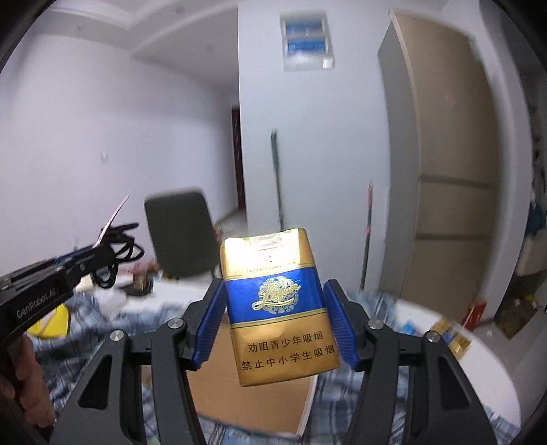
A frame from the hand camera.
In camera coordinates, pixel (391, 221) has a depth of 1121 millimeters.
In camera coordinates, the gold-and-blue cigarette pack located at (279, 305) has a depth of 104 millimeters.
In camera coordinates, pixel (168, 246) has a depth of 1073 millimeters.
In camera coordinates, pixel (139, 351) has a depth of 61 millimeters.
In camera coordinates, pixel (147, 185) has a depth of 1958 millimeters.
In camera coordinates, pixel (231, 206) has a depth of 4091 millimeters.
